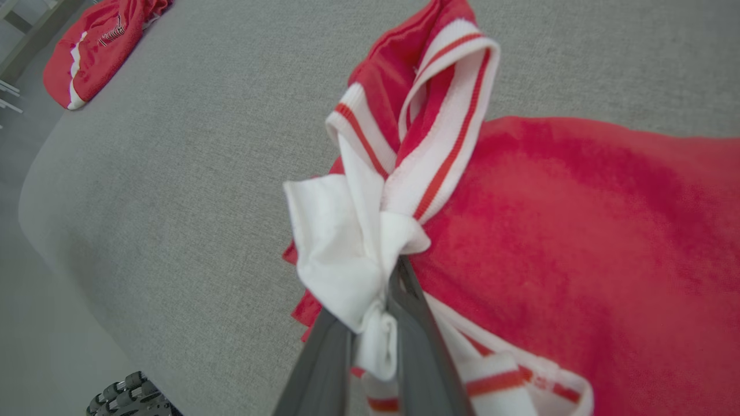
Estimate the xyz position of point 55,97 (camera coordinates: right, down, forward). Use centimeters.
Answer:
(-39.7, -17.1, 33.8)

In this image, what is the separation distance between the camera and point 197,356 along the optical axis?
0.17 meters

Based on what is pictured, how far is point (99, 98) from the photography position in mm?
316

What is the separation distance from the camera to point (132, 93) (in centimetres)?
28.9

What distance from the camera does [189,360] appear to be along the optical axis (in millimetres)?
170

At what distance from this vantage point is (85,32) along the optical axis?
35.1cm

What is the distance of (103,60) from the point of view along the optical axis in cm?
32.1

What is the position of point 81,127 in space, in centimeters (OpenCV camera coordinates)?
(-32.5, -11.9, 30.9)

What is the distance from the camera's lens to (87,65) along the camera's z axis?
328mm

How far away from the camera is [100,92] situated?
0.32m

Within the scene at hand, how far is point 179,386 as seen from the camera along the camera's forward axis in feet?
0.56
